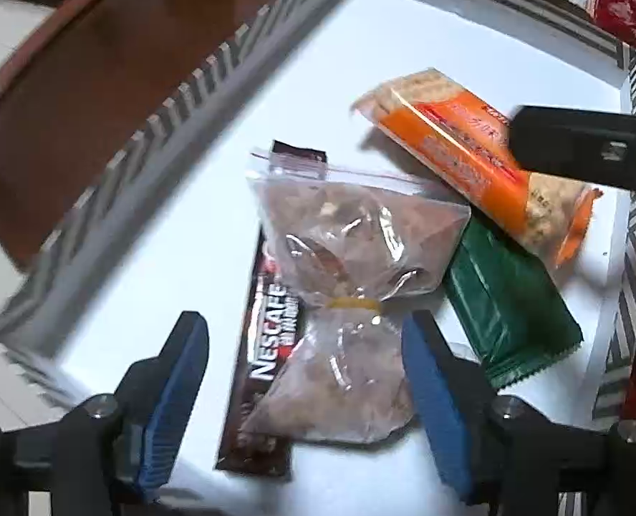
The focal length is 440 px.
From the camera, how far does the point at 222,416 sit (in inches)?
6.36

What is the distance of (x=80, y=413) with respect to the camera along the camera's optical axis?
7.2 cm

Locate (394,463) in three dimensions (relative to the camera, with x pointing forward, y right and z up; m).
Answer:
(0.156, 0.030, -0.080)

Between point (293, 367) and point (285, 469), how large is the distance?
4.3cm

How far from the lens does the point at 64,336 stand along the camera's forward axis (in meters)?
0.169

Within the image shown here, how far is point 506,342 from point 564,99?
0.568 ft

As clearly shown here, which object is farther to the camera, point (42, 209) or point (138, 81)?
point (138, 81)

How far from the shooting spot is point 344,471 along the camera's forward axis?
154 millimetres

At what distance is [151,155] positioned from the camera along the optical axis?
0.184 m

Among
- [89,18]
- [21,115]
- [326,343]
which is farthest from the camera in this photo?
[89,18]

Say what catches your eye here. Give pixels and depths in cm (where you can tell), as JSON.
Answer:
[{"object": "green wrapped packet", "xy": [511, 308], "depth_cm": 17.1}, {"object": "dark wooden chair seat", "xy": [138, 29], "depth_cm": 26.1}, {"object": "orange cracker pack", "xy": [481, 164], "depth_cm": 17.8}, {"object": "dark Nescafe coffee stick", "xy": [266, 345], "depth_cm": 16.4}, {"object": "yellow rubber band", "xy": [355, 304]}]

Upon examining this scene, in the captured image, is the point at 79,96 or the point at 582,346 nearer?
the point at 582,346

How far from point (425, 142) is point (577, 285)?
0.101 meters

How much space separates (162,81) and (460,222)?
7.56 inches

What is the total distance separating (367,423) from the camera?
0.464 feet

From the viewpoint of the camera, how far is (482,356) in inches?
6.58

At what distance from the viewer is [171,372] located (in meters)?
0.090

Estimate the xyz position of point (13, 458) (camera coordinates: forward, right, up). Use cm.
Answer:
(6.5, -5.8, -4.2)
